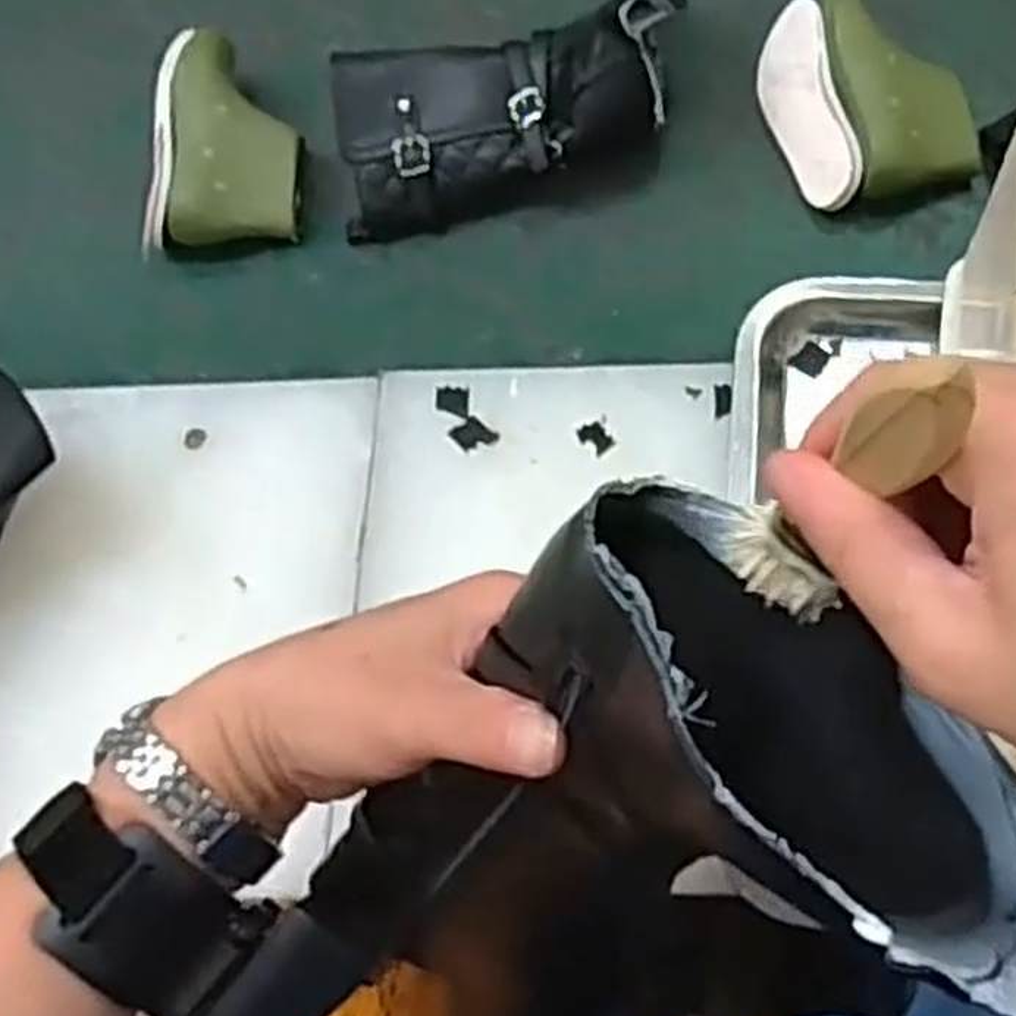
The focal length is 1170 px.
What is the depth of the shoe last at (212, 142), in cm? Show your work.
Edge pixels: (206, 27), (206, 249)
Actual size ≈ 13.2 cm
Size in the image = 249 - 27 = 222 px
Depth = focal length · actual size / size in the image = 1170 · 13.2 / 222 = 69.6 cm
